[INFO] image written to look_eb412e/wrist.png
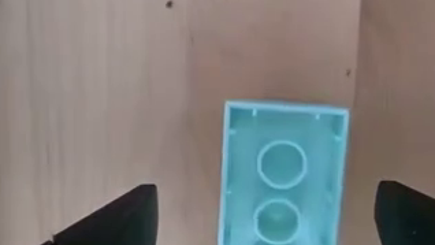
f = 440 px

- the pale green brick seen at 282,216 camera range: 11.8 cm
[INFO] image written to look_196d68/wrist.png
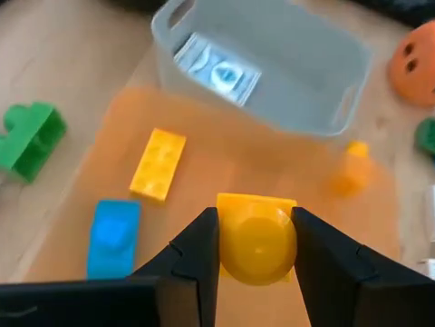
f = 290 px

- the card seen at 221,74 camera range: 32.2 cm
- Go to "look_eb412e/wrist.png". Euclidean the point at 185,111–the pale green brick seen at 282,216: 3.9 cm
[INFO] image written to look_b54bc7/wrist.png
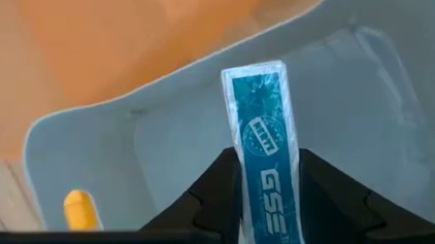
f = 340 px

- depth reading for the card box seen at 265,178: 9.1 cm
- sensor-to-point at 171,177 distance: 22.7 cm
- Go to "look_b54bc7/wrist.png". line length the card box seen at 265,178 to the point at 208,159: 12.7 cm
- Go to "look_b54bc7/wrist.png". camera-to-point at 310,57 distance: 18.5 cm
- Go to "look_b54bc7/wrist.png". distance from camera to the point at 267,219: 9.1 cm
